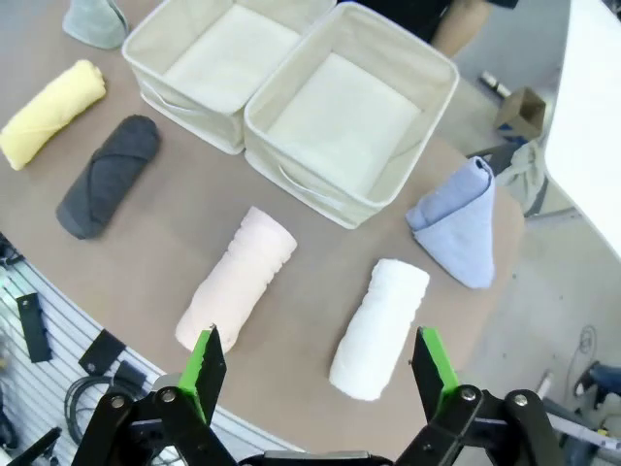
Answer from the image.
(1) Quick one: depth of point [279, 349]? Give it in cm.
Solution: 53.0
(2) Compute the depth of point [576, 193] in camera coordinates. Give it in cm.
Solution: 68.1
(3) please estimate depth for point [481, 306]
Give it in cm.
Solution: 59.1
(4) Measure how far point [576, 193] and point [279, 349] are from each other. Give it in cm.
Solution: 76.2
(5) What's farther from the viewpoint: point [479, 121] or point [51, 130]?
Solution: point [479, 121]
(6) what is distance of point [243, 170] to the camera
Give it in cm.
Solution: 54.7
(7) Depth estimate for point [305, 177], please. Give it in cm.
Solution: 44.9
